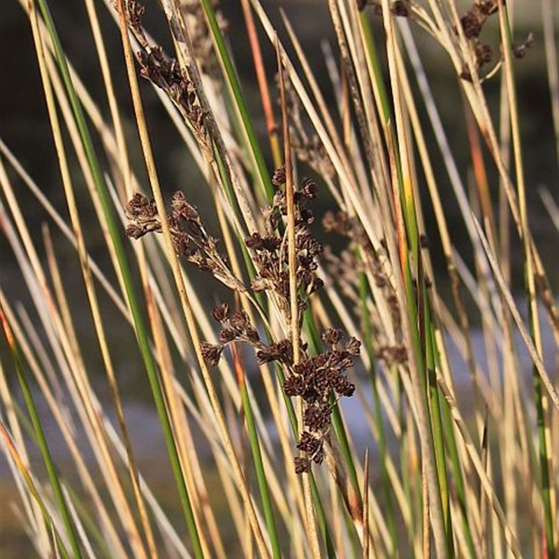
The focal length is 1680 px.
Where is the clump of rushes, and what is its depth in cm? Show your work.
Location: (276, 284)
Opposite edges: (182, 192), (324, 454)
Apparent size = √((324 - 182)² + (454 - 192)²) = 298 px
Actual size ≈ 8.0 cm
Depth = focal length × actual size / apparent size = 1680 × 8.0 / 298 = 45.1 cm
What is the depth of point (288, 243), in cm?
44.1
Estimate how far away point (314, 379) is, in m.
0.445
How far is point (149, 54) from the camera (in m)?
0.441
